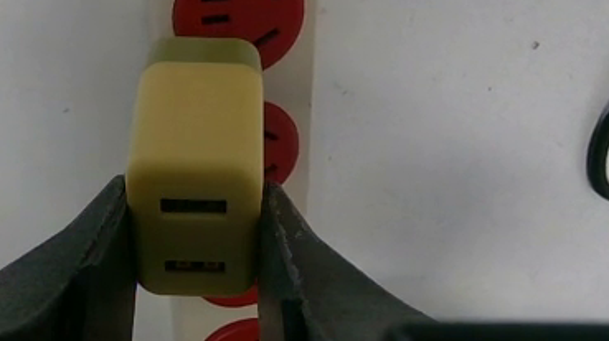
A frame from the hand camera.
If the yellow plug were pushed directly away from the centre of the photo, which way would it move in the image, left or right?
left
To centre the yellow plug in the photo, should the yellow plug be slid right or left, as seen from the camera?
right
